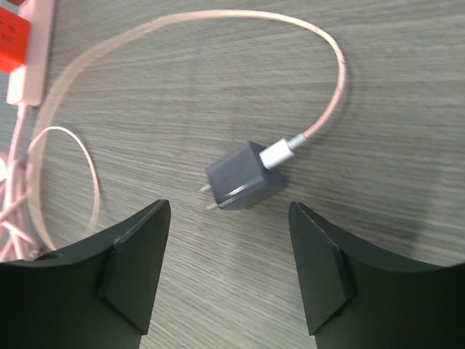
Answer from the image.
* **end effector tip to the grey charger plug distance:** 0.016m.
